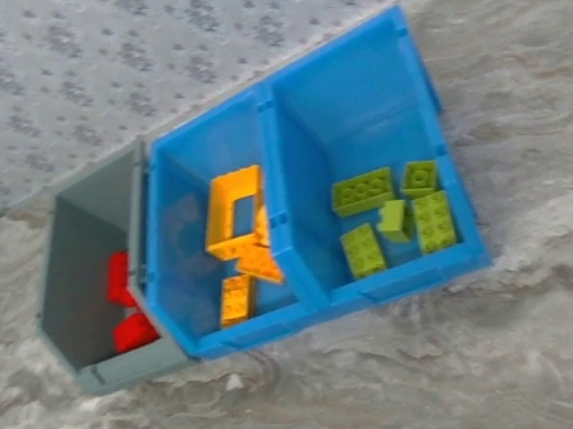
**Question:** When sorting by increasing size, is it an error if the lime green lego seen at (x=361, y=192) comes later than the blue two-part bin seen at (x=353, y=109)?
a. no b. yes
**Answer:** b. yes

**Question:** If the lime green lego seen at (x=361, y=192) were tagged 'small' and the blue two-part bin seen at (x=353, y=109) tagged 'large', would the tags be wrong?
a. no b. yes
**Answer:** a. no

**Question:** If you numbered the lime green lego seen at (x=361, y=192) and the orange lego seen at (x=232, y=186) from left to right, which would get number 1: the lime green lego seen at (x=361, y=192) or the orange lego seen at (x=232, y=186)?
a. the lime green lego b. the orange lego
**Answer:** b. the orange lego

